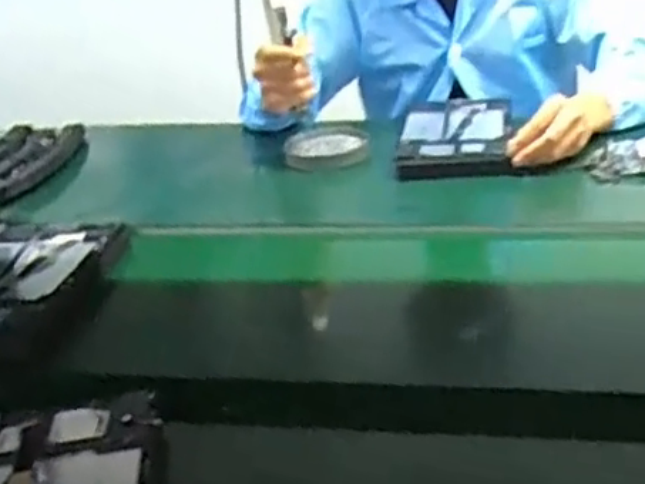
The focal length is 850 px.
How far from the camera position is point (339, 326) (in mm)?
1283

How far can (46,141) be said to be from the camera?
4.254 ft

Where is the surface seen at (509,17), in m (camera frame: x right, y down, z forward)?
(0.276, -0.331, 1.244)

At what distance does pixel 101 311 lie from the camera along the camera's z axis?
93.8 centimetres

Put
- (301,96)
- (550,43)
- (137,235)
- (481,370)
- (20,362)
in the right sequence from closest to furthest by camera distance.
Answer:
(20,362) < (137,235) < (301,96) < (550,43) < (481,370)

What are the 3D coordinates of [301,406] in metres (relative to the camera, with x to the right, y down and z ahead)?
(-0.021, 0.163, 0.842)

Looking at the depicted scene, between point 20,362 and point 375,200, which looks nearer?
point 20,362

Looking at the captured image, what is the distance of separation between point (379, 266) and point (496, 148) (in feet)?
1.00

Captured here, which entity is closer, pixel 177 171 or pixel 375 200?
pixel 375 200

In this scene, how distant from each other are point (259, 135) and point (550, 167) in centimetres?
46.0

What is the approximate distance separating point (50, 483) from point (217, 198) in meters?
0.84

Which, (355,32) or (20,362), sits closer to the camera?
(20,362)

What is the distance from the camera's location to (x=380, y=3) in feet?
4.26

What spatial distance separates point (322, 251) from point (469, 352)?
342mm

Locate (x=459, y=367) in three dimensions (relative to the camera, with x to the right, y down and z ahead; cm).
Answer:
(22.4, 20.6, 138.0)

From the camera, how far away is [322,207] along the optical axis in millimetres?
1268

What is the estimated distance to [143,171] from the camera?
1.37 meters

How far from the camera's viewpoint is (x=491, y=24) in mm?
1253

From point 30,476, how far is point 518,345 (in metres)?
0.97

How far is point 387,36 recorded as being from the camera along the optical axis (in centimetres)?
131.7

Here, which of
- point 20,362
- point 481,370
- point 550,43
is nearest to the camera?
point 20,362

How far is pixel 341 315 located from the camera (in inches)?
50.07

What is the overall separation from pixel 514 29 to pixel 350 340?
1.736ft
